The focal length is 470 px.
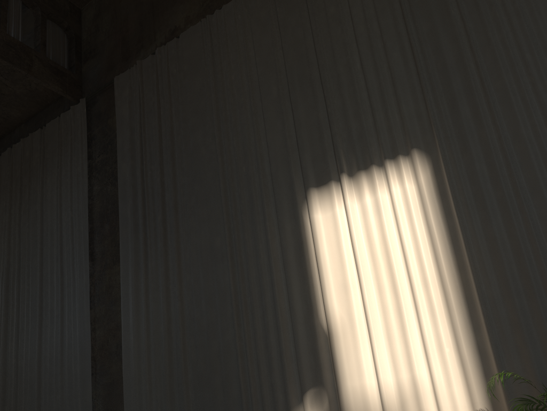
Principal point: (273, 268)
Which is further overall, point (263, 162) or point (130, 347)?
point (130, 347)

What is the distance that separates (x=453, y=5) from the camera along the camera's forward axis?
636cm

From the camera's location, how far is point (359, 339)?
245 inches

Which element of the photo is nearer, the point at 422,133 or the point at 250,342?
the point at 422,133

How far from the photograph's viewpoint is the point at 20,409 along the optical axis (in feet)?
32.6

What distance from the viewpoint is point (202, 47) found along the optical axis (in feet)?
29.2

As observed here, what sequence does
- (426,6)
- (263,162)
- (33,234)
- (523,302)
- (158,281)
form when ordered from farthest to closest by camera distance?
(33,234) → (158,281) → (263,162) → (426,6) → (523,302)

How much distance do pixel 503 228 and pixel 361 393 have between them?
8.75 ft

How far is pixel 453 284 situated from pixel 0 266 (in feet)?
34.5

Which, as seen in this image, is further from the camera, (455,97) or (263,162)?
(263,162)

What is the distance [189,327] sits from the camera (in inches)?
309

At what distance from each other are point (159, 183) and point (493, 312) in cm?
614

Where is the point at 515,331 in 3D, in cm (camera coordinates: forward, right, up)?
(528, 272, -70)

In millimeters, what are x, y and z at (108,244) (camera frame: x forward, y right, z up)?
(9620, -3388, 496)

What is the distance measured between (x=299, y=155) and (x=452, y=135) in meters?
2.30

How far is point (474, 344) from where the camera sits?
5.50 meters

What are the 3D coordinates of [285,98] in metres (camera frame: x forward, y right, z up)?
(7.65, 0.20, 2.78)

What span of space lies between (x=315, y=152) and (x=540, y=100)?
298cm

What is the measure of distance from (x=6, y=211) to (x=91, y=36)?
4768 mm

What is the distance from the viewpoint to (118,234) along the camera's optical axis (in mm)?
9497

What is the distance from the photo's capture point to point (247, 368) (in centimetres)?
714

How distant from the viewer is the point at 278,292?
7.00m

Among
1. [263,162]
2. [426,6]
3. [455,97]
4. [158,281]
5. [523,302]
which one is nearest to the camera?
[523,302]
